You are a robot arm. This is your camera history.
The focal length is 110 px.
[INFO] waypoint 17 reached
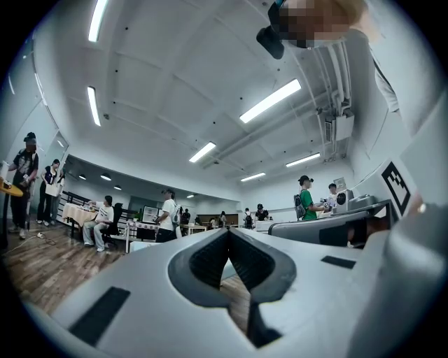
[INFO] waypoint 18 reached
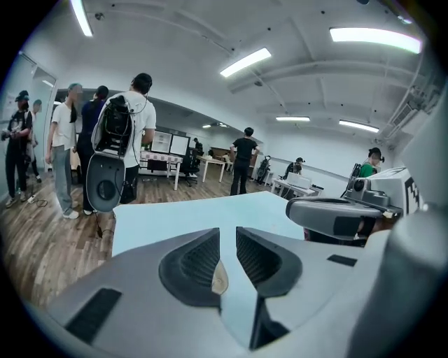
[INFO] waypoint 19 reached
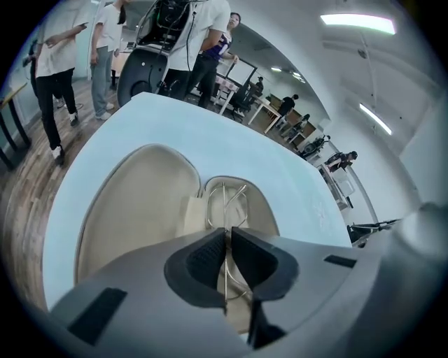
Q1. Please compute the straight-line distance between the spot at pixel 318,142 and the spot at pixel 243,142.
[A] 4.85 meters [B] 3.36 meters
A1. A

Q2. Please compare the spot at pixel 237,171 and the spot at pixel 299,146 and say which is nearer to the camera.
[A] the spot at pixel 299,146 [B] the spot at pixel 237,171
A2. B

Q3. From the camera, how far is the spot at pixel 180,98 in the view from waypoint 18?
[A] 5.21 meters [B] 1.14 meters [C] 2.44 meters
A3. C

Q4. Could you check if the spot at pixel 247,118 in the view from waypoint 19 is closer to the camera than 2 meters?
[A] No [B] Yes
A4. A

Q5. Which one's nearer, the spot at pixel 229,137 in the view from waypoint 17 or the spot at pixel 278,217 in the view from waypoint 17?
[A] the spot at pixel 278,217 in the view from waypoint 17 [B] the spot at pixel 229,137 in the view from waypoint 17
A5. B

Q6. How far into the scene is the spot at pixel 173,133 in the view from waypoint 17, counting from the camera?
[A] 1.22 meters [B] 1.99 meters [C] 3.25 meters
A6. C

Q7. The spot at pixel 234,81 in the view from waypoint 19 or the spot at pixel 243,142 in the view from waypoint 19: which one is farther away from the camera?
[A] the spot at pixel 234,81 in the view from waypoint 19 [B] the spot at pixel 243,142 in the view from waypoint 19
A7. A

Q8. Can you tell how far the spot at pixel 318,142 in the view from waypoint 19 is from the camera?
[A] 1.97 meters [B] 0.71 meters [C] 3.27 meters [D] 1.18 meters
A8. C

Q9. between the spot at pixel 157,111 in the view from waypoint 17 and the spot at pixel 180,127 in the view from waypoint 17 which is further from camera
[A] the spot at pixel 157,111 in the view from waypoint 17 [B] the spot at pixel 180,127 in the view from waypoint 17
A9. B

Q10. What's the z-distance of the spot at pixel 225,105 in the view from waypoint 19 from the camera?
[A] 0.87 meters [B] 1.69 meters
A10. B

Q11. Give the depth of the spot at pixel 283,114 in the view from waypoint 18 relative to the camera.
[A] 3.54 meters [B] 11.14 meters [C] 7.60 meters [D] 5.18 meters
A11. A

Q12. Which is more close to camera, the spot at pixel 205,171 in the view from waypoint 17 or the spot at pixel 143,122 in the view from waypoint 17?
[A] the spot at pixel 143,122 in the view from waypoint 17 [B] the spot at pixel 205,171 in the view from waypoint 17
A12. A

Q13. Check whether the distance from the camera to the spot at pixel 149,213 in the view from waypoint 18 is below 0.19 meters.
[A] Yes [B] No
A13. B

